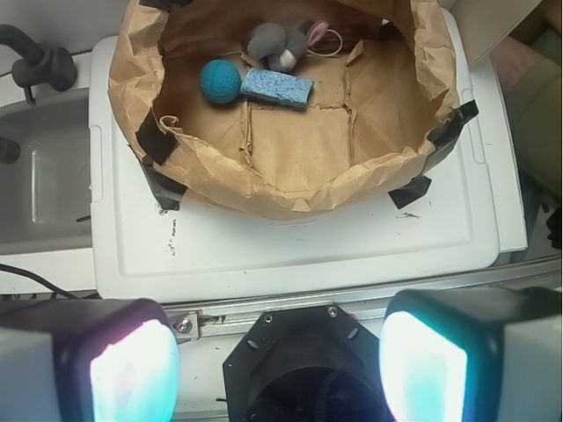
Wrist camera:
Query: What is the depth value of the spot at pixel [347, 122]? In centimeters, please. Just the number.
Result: 29.9
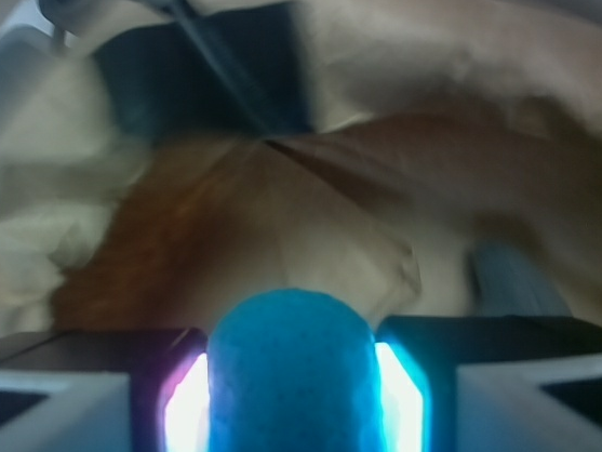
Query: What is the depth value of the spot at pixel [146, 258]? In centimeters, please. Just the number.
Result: 16.4
